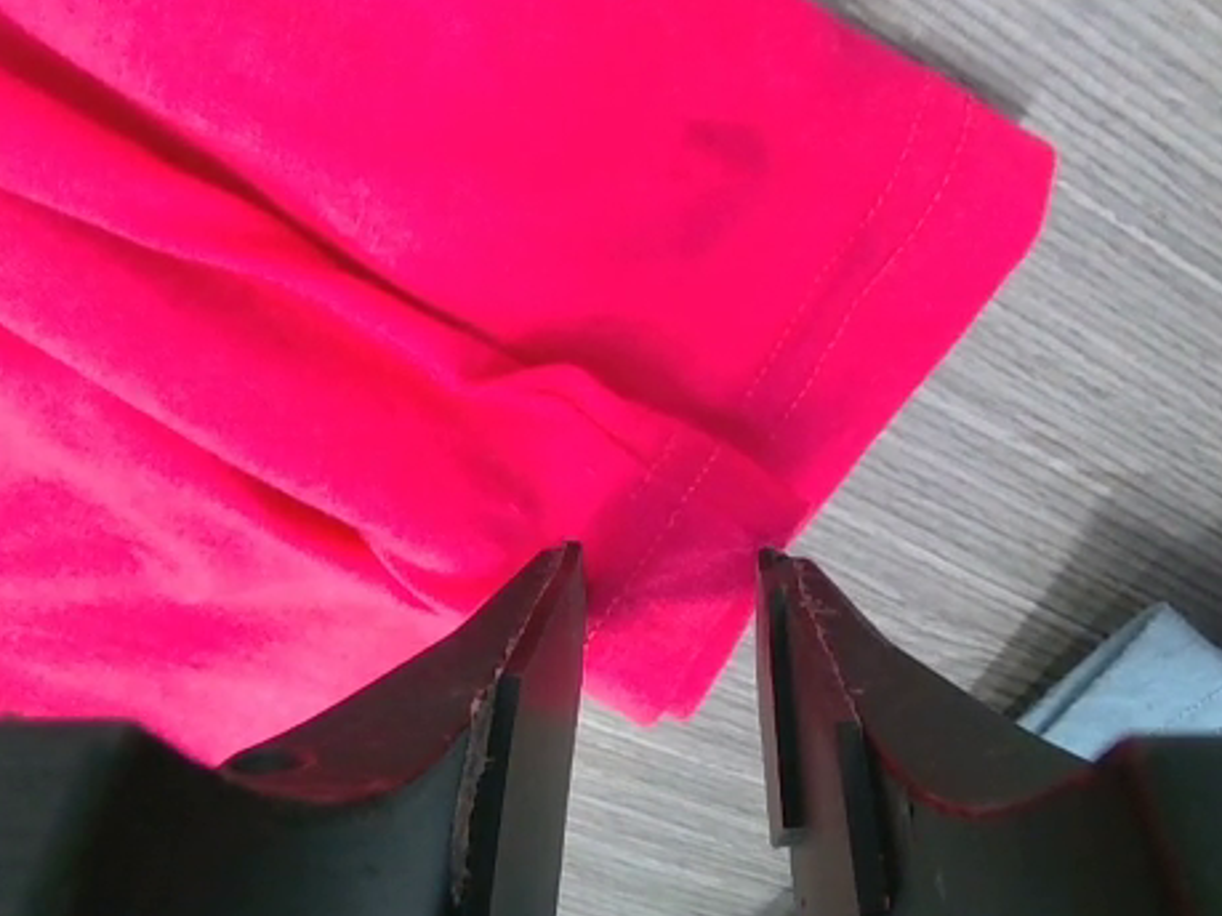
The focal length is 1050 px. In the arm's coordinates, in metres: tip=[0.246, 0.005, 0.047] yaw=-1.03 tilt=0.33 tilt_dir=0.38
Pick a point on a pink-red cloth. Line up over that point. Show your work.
Pink-red cloth: at (355, 217)
Where the gripper would land: (671, 522)
Error right in the picture ≈ -0.042 m
Error up in the picture ≈ 0.047 m
Picture right, in the arm's axes = (cos(yaw), sin(yaw)) = (cos(-1.03), sin(-1.03)) = (0.515, -0.857)
Picture up, in the arm's axes = (-sin(yaw), cos(yaw)) = (0.857, 0.515)
Move = error right · picture right + error up · picture up = -0.042 · (0.515, -0.857) + 0.047 · (0.857, 0.515) = (0.019, 0.060) m
New position = tip + move = (0.246, 0.005) + (0.019, 0.060) = (0.265, 0.065) m
Length of the move = √(0.019² + 0.060²) = 0.063 m
Already lined up (within 0.02 m)? 0.063 ≥ 0.02, so no
